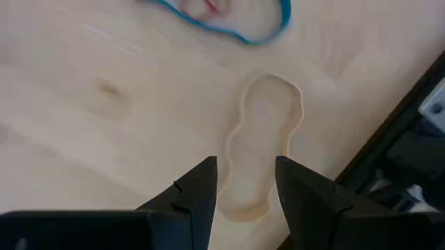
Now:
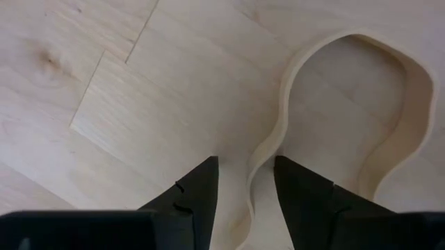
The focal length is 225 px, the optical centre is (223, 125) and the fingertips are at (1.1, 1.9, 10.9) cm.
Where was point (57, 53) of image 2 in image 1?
[116, 85]
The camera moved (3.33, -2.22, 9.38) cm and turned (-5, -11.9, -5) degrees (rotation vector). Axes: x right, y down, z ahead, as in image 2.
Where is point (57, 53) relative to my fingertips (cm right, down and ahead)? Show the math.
Same point in image 1: (116, 85)
Lens distortion: small
Corrected for the turn = (116, 85) rotated by (5, 11.9, 5) degrees = (172, 61)
Disparity in x = 172 - 57 = 115 px
Pixels from centre = 172 - 223 = -51 px
Depth = (focal length * move right - pixels from centre * move ahead) / disparity = (225 * 3.33 - (-51) * 9.38) / 115 = (749.25 - (-478.38)) / 115 = 1227.63 / 115 = 10.7 cm
Right of the camera = (x - centre x) * depth / focal length = (57 - 223) * 10.7 / 225 = -7.9 cm
Down from the camera = (y - centre y) * depth / focal length = (53 - 125) * 10.7 / 225 = -3.4 cm
From the fingertips = (right, down, depth) - fingertips = (-7.9, -3.4, 10.7) - (1.1, 1.9, 10.9) = (-9.0, -5.3, -0.2) cm
Between the fingers? no
